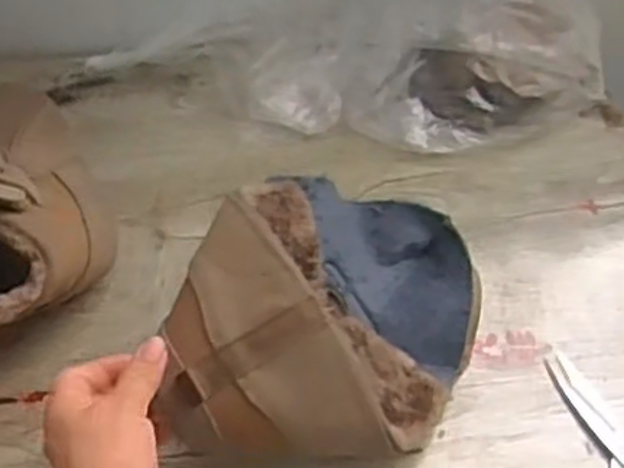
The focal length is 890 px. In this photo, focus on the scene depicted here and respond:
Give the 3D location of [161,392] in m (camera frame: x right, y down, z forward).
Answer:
(-0.085, 0.089, 0.496)

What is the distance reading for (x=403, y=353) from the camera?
593mm

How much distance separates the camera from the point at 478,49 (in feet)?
2.488

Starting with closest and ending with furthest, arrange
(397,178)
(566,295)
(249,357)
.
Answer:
(249,357) → (566,295) → (397,178)

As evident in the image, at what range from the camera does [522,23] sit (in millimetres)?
792

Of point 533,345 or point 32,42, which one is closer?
point 533,345

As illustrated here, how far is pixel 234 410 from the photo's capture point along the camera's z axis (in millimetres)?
511

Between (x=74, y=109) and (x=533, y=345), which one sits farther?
(x=74, y=109)

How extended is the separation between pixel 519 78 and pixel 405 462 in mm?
357

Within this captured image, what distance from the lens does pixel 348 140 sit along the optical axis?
0.776m

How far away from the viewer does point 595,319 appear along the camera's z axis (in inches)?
25.17

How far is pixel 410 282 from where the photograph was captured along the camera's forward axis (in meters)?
0.644

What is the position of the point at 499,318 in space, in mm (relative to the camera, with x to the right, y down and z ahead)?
(135, 61, 644)

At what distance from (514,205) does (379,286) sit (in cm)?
16.2

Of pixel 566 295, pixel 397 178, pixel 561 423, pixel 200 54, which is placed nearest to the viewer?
pixel 561 423

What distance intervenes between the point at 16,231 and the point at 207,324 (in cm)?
13.5

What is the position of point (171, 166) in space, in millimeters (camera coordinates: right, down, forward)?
(-119, -57, 750)

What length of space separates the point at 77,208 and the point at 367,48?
0.327 m

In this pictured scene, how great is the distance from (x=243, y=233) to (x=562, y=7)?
44.2 centimetres

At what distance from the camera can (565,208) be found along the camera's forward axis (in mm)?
728

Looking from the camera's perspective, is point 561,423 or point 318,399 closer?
point 318,399

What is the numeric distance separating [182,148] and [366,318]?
251 millimetres

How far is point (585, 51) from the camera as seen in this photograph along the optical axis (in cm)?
81.8
